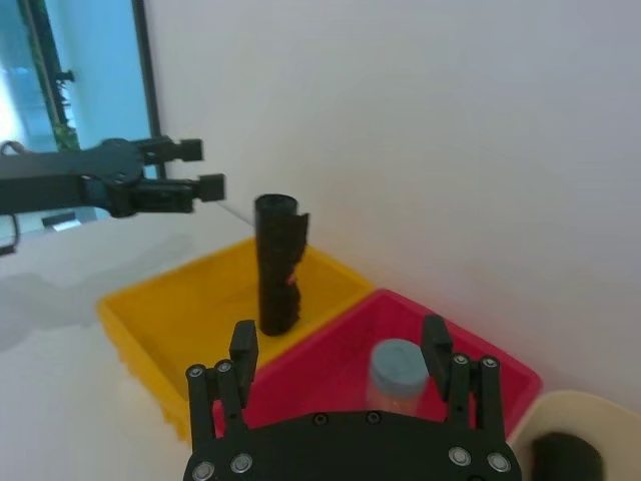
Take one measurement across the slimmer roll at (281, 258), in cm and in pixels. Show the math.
Real size: about 15.7 cm
Endpoints: (281, 194), (281, 333)
Apparent size = 333 - 194 = 139 px
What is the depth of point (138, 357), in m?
0.346
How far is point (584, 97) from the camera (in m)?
0.289
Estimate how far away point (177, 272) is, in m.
0.455
